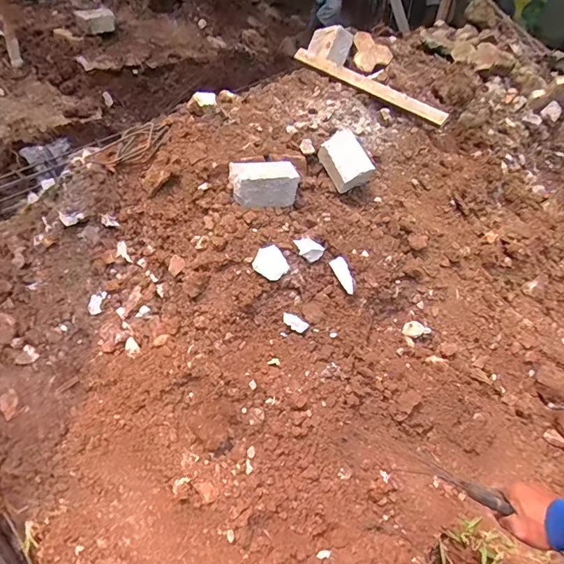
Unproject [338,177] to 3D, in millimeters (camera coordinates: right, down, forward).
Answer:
(178, -326, 1274)

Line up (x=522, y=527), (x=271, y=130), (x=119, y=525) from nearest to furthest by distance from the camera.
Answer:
(x=522, y=527) < (x=119, y=525) < (x=271, y=130)

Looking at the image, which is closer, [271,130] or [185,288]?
[185,288]

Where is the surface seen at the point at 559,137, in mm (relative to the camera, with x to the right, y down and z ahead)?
(1201, -627, 1762)

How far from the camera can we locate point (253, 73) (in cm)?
266.1

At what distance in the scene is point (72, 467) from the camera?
1001 mm

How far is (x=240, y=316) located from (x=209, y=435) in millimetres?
301

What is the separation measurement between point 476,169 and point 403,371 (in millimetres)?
841

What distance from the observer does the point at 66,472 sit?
99.8 centimetres

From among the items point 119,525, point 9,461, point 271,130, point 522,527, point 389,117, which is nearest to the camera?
point 522,527

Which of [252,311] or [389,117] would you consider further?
[389,117]

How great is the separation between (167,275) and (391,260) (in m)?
0.643

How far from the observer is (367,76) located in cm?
158.6

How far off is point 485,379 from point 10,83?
2.581 metres

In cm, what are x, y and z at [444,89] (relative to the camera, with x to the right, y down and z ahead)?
(60.4, -71.6, 151.6)

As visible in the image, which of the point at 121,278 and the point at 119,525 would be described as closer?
the point at 119,525

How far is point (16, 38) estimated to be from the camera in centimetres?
218.6

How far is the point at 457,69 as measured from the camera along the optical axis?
158.5 centimetres

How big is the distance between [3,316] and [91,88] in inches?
60.80

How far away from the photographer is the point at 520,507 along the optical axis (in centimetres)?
53.2

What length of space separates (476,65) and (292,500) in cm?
176.4

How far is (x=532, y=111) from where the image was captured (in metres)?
1.690

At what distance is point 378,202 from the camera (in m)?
1.283
